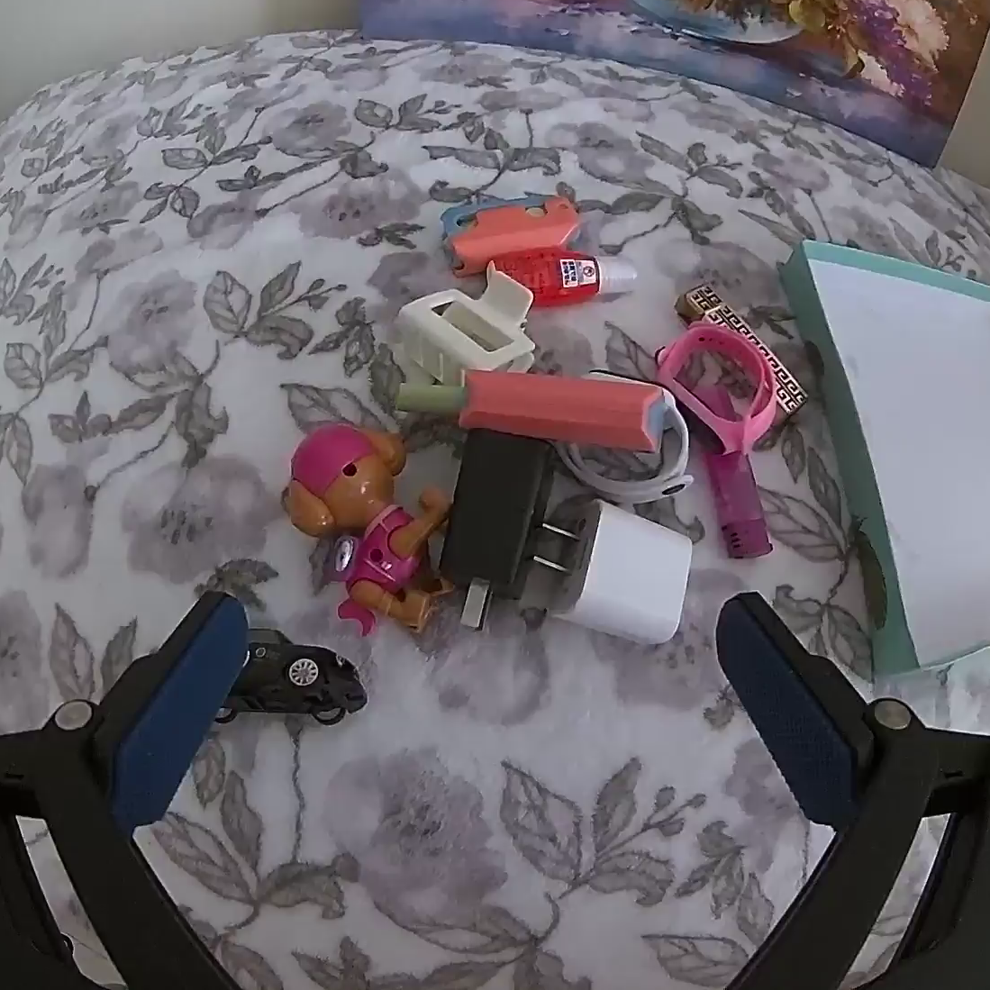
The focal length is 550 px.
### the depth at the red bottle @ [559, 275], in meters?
~0.254 m

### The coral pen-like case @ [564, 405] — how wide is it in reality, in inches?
~0.8 in

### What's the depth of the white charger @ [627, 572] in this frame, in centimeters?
~17.9 cm

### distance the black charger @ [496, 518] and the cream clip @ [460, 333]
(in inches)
~3.2 in

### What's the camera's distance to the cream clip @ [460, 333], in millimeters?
~222 mm

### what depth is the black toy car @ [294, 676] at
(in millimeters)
~159 mm

